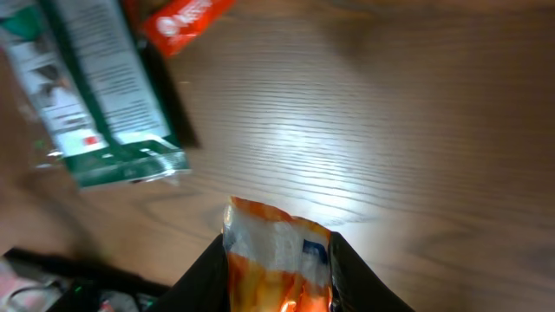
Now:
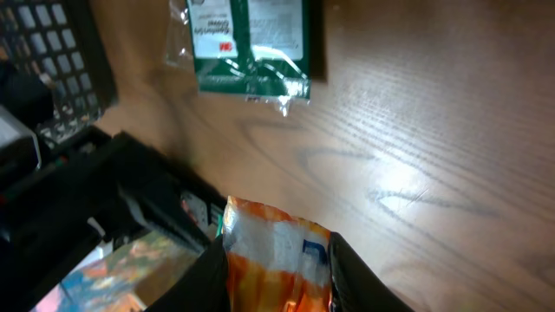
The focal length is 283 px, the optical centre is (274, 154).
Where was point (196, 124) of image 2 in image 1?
[93, 216]
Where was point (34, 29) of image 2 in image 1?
out of view
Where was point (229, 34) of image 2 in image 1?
[90, 128]
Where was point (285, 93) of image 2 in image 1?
[165, 168]
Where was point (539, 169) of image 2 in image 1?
[388, 174]
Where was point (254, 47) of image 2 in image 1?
[119, 135]
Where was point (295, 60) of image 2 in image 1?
[163, 136]
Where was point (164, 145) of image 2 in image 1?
[64, 247]
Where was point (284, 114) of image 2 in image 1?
[176, 185]
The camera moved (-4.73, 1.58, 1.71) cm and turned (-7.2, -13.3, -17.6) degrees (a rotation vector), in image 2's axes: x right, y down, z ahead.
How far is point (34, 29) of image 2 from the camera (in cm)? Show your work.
Match in image 1: out of view, so can't triangulate
Estimated depth: about 42.4 cm
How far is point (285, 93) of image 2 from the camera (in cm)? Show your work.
Match in image 1: (165, 168)
Lens distortion: small
With the camera's turn undone = (165, 168) rotated by (7.2, 13.3, 17.6) degrees = (240, 111)
Shift in x = 240 - 285 = -45 px
Pixels from centre = 240 - 274 = -34 px
Depth = (focal length * move right - pixels from centre * move ahead) / shift = (283 * (-4.73) - (-34) * 1.71) / (-45) = (-1338.59 - (-58.14)) / (-45) = -1280.45 / (-45) = 28.5 cm
